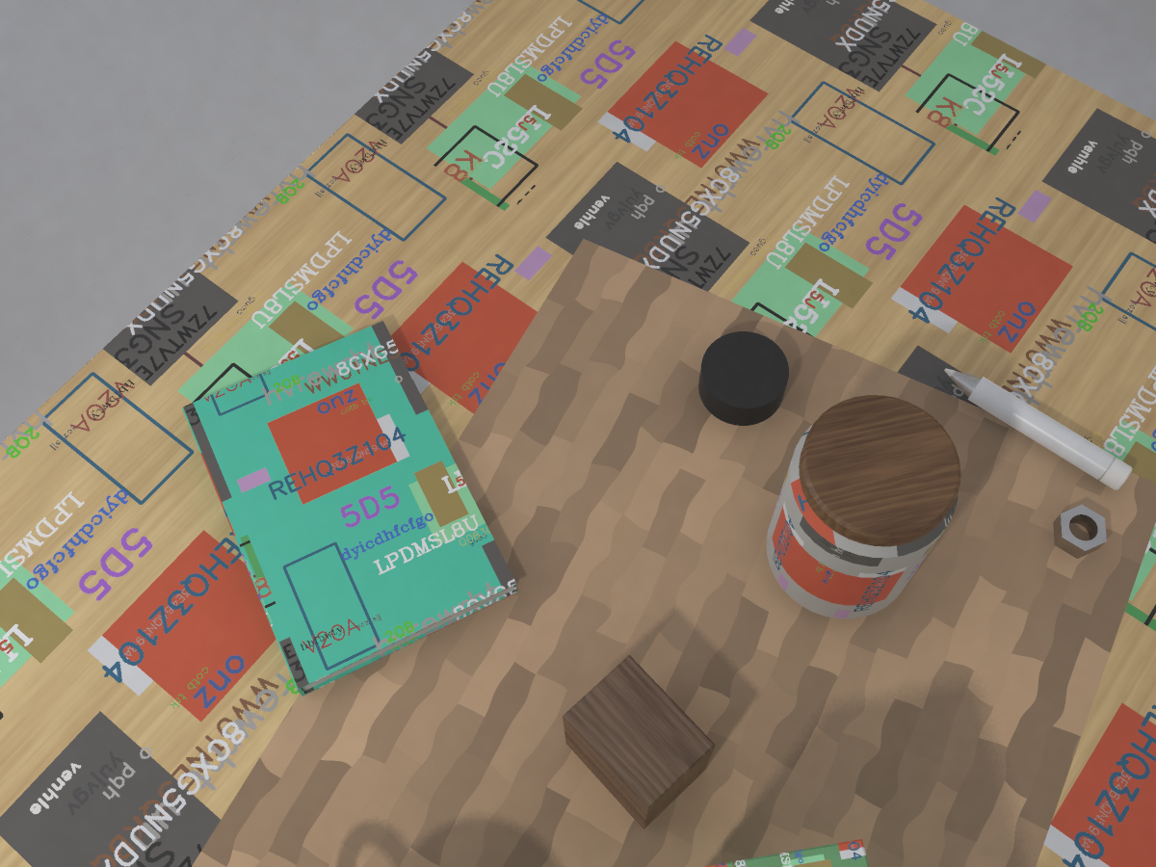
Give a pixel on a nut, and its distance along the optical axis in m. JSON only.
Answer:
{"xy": [1085, 520], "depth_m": 0.731}

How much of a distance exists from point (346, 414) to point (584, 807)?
27.7 cm

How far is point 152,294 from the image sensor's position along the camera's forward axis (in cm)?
184.0

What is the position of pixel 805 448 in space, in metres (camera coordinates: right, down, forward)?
(0.115, 0.008, 0.621)

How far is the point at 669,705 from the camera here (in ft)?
2.051

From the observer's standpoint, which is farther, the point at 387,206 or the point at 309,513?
the point at 387,206

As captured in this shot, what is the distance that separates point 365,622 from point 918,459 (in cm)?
32.0

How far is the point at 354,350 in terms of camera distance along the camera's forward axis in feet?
2.564

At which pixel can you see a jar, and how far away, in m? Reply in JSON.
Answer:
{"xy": [862, 505], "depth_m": 0.607}

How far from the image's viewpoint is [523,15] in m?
0.921

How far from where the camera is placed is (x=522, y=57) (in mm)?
904

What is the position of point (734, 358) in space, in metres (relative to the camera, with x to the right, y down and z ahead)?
(0.097, -0.046, 0.763)

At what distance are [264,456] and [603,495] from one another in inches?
8.22

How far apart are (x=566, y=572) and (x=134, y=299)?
51.89 inches

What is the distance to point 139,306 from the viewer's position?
6.008 feet

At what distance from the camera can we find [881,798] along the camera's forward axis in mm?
671

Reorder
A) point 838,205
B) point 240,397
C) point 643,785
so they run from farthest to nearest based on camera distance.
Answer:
point 838,205 > point 240,397 > point 643,785

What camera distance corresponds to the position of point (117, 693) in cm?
70.5

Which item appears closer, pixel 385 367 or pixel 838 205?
pixel 385 367
